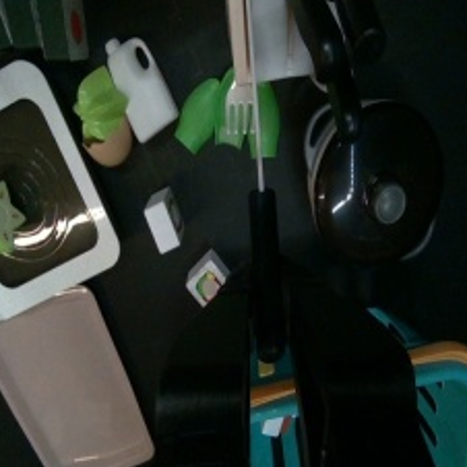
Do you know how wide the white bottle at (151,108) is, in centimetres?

3.4 cm

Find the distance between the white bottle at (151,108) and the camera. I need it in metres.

0.278 m

